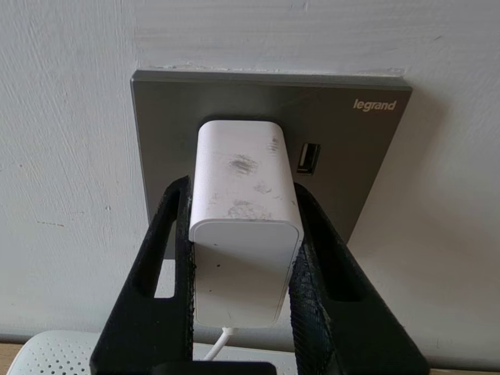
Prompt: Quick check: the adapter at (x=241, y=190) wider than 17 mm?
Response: yes

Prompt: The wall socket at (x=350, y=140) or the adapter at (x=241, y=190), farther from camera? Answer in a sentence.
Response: The wall socket is more distant.

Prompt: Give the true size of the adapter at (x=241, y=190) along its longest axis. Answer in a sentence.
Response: It's about 69 mm long.

